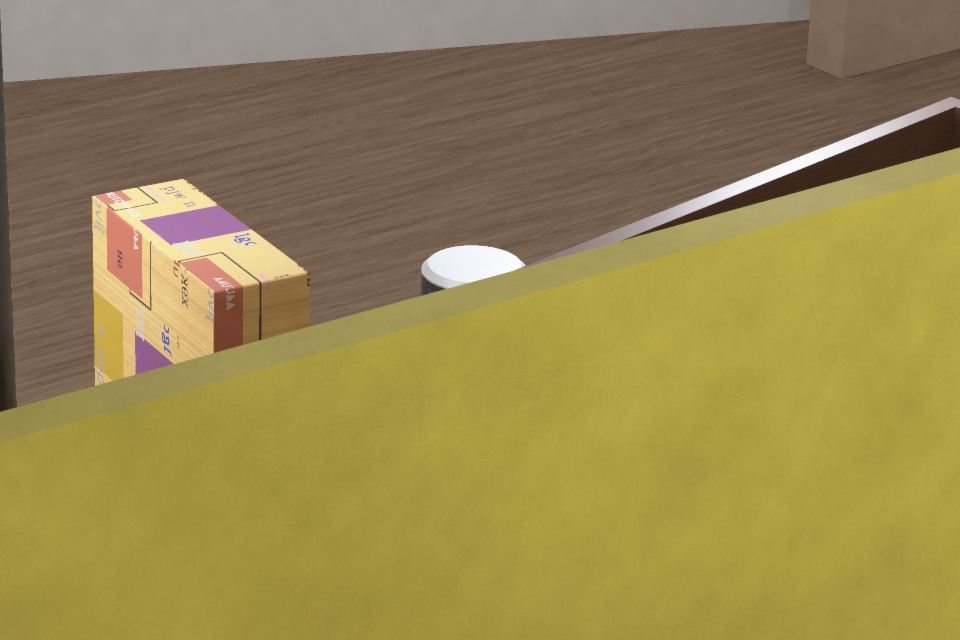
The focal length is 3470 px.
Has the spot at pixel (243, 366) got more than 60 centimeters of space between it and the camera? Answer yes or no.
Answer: yes
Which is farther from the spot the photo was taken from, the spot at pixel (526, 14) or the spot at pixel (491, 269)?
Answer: the spot at pixel (526, 14)
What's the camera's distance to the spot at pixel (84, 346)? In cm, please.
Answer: approx. 454 centimeters
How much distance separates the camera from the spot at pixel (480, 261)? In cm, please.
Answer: approx. 215 centimeters
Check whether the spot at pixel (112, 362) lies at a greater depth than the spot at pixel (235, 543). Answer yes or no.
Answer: yes
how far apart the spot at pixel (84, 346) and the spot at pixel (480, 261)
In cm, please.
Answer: approx. 245 centimeters
